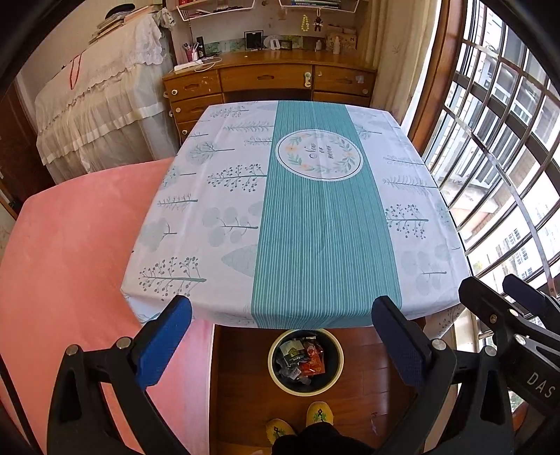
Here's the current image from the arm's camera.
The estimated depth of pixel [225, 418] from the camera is 659 mm.
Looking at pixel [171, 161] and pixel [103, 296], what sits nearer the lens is pixel [103, 296].
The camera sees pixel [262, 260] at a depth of 329 mm.
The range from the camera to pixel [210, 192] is 406 mm.
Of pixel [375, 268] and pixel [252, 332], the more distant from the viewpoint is pixel [252, 332].
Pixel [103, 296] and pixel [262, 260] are 462 mm apart.
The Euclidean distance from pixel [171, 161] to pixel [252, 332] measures 764 mm.
